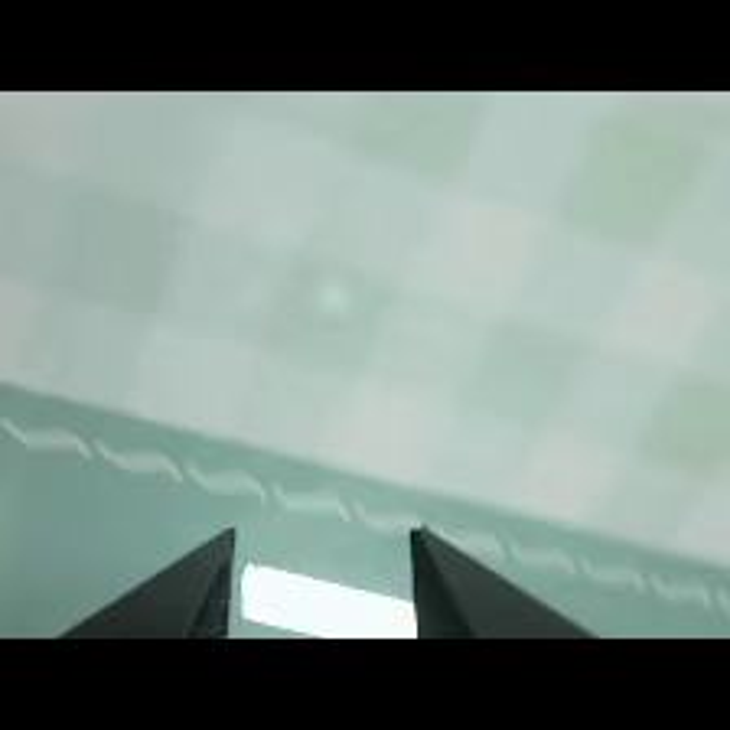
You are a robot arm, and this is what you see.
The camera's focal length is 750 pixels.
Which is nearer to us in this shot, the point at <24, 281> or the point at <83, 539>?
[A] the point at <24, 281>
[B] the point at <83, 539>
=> A
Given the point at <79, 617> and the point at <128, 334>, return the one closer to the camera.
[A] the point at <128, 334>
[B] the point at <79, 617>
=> A
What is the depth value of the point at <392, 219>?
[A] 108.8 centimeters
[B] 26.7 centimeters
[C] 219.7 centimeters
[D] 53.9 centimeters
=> B
